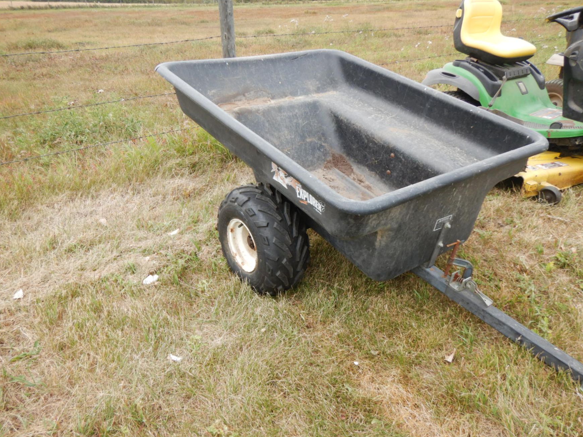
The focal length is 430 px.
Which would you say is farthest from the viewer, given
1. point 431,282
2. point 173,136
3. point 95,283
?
point 173,136

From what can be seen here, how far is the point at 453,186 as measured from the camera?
165cm

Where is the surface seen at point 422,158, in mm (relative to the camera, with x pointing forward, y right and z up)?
(2406, 726, 335)

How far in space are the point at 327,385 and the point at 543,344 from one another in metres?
0.91

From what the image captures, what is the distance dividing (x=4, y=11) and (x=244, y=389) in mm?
6328

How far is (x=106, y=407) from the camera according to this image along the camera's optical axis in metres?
1.72

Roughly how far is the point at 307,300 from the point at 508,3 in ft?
57.0

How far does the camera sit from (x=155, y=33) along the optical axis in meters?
9.78

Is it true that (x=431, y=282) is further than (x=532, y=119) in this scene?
No

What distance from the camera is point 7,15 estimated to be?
6035 millimetres

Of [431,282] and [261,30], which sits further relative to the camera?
[261,30]

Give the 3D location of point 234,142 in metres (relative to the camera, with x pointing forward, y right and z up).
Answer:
(2.06, -0.27, 0.36)

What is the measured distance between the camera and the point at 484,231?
2782mm

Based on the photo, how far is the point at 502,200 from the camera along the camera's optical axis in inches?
120

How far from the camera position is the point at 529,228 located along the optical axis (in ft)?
9.15

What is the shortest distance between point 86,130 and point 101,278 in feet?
6.62

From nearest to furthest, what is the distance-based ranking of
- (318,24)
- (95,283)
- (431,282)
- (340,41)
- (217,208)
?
1. (431,282)
2. (95,283)
3. (217,208)
4. (340,41)
5. (318,24)

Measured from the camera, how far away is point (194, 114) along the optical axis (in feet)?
7.69

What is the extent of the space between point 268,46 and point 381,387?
785 centimetres

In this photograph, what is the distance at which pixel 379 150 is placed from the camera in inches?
105

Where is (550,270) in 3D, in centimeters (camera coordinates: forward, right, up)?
(244, 146, -30)

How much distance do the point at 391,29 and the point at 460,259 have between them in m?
9.85

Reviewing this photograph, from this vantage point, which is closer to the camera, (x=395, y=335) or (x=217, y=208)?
(x=395, y=335)
